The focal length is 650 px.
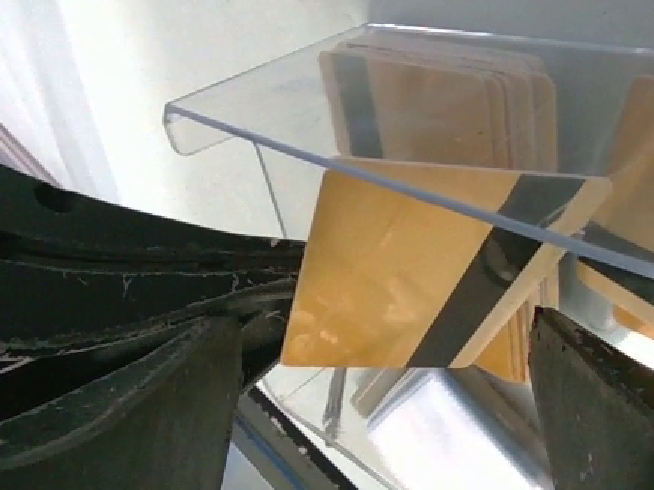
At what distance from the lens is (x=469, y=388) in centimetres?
21.2

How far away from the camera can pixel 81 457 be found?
0.074 meters

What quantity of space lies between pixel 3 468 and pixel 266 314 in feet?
0.308

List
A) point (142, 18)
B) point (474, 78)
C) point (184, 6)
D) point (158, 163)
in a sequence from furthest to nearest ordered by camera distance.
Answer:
point (158, 163), point (142, 18), point (184, 6), point (474, 78)

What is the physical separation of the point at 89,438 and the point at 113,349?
0.051 metres

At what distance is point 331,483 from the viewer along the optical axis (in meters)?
0.409

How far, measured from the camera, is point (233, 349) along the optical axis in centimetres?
14.2

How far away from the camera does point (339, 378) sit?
12.29 inches

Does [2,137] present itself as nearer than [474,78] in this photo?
No

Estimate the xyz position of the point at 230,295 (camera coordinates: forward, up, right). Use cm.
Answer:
(14.4, -1.1, -2.1)

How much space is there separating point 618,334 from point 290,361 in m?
0.081

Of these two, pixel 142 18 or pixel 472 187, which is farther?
pixel 142 18

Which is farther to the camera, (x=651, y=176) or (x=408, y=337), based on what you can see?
(x=408, y=337)

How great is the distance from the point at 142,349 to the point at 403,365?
58 millimetres

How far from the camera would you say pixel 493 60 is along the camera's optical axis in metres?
0.142

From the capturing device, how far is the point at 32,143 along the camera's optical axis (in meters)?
0.576

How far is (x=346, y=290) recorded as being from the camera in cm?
14.0

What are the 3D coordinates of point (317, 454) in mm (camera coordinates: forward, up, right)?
(407, -131, -5)

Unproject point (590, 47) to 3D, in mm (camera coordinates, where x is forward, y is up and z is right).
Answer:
(125, 40, 53)

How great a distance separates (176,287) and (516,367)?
88mm

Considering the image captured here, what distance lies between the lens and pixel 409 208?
0.128 metres

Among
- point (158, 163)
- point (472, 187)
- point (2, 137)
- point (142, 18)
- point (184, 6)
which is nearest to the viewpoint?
point (472, 187)

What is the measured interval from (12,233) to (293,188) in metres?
0.138
